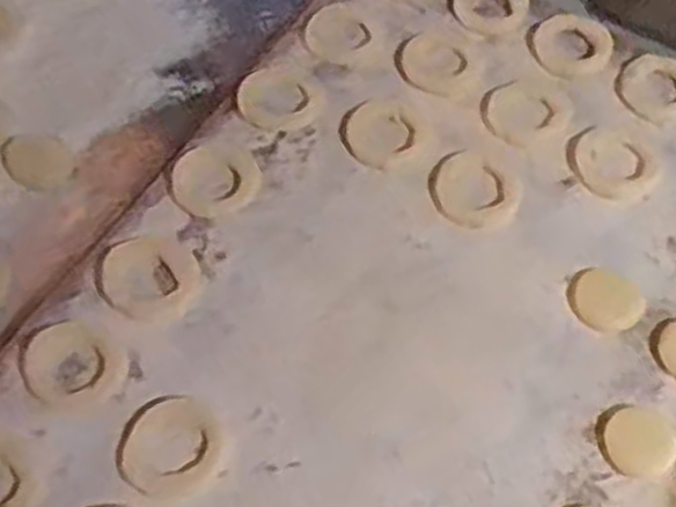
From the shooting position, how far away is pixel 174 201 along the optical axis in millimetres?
621

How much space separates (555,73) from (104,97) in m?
0.360

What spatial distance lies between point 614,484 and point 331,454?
178 mm

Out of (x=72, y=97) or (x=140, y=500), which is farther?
(x=72, y=97)

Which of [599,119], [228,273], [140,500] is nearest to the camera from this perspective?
[140,500]

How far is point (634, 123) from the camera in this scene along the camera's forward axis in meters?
0.677

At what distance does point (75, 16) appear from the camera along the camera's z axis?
2.365 feet

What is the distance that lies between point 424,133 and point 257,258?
164 millimetres

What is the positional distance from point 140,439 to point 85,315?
94mm

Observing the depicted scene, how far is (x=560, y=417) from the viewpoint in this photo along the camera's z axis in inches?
22.13

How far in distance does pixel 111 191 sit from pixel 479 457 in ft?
1.080

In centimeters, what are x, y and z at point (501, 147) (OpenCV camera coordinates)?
(12.5, -8.1, 66.2)

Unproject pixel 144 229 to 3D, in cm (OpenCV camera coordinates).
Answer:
(-13.5, -1.7, 61.5)

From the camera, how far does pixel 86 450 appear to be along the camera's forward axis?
53.7 centimetres

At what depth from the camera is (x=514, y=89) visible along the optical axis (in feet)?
2.254

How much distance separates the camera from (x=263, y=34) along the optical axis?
729 millimetres

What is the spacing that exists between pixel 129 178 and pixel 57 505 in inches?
9.73

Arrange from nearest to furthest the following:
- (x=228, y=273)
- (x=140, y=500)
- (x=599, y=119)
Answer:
(x=140, y=500) → (x=228, y=273) → (x=599, y=119)

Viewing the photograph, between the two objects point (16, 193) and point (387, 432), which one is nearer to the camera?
point (387, 432)

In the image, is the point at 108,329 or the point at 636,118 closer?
the point at 108,329

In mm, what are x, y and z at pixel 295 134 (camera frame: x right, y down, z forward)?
(-31, -89, 653)

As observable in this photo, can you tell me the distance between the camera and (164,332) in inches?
22.69

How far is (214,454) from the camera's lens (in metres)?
0.538
